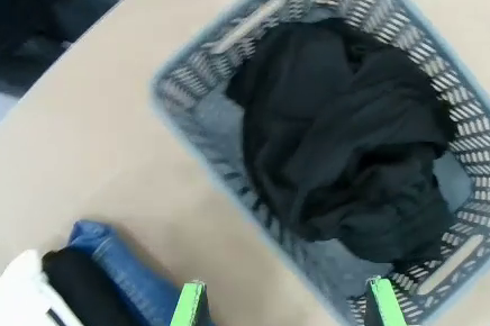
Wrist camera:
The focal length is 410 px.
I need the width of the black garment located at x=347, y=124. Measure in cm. 19.2 cm
